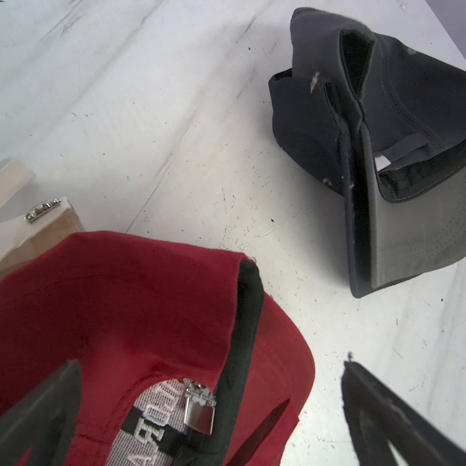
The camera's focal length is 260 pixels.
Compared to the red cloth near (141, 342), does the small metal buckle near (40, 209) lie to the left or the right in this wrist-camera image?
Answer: left
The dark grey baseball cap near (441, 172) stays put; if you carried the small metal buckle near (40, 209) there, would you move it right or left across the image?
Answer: right
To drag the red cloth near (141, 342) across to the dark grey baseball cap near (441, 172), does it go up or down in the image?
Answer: up
